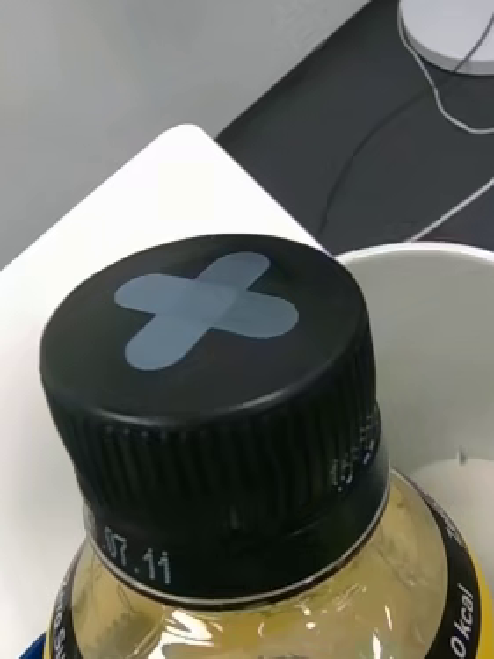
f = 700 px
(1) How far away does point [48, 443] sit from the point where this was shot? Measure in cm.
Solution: 66.9 centimeters
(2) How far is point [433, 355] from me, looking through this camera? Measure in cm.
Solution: 38.4 centimeters
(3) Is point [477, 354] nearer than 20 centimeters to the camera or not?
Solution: no
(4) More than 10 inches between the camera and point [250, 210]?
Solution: yes
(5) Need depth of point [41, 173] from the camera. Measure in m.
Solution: 1.689 meters
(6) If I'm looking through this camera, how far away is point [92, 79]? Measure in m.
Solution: 1.625 meters
